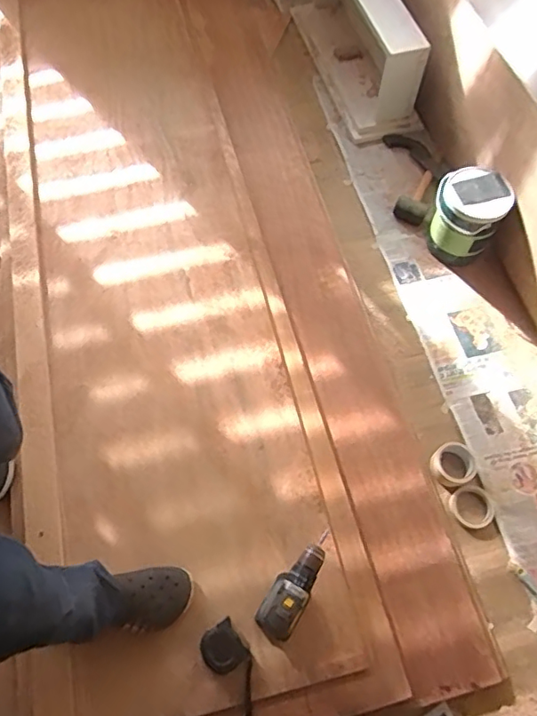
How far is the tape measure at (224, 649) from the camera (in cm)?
107.0
